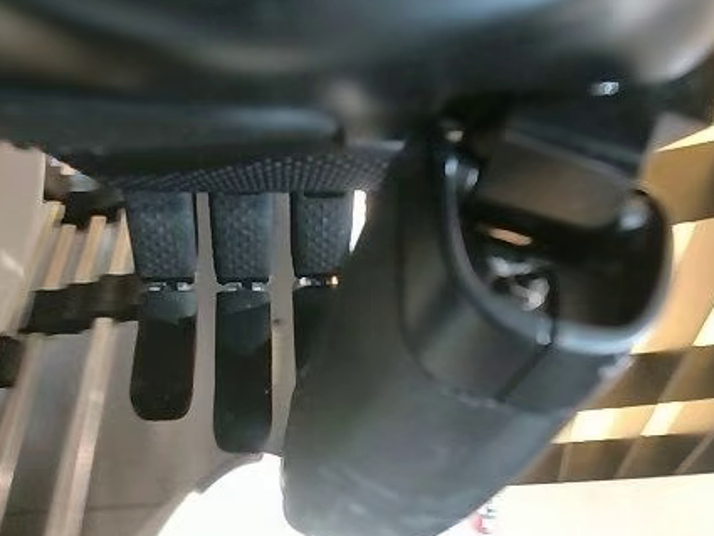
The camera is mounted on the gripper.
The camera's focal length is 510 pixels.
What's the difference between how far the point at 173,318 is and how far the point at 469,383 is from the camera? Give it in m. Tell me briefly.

Something like 0.087 m.

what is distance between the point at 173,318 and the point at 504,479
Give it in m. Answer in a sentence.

That's roughly 0.105 m.

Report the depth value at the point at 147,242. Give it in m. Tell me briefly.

Roughly 0.136 m.

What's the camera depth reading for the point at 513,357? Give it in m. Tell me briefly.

0.051 m from the camera.

